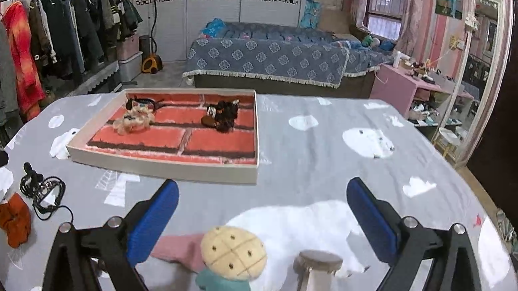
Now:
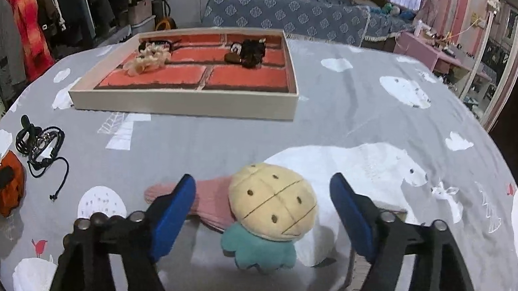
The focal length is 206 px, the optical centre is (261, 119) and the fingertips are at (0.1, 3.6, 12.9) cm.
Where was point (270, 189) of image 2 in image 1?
[228, 246]
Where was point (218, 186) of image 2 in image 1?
[193, 241]
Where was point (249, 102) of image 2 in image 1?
[218, 172]
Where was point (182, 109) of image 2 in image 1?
[165, 173]
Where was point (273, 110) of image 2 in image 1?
[239, 177]
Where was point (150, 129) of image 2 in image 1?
[140, 189]
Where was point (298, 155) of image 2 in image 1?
[257, 215]
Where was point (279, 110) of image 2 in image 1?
[244, 176]
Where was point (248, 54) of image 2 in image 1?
[222, 118]
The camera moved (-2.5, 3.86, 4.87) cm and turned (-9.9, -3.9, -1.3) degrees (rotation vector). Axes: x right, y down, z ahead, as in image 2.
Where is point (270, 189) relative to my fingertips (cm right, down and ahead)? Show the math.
Match in image 1: (228, 246)
Lens distortion: too large to triangulate
Depth by eye ~ 11.8 cm
Right of the camera ~ 0.5 cm
Down from the camera ~ 4.2 cm
Offset = (right, down, depth) - fingertips = (0.5, 4.2, 11.8) - (0.1, 3.6, 12.9) = (0.4, 0.6, -1.1) cm
Between the fingers? yes
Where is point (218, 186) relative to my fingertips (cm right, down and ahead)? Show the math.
Match in image 1: (193, 241)
Lens distortion: too large to triangulate
Depth by eye ~ 14.0 cm
Right of the camera ~ -3.1 cm
Down from the camera ~ 4.8 cm
Offset = (right, down, depth) - fingertips = (-3.1, 4.8, 14.0) - (0.1, 3.6, 12.9) = (-3.2, 1.2, 1.1) cm
Between the fingers? maybe
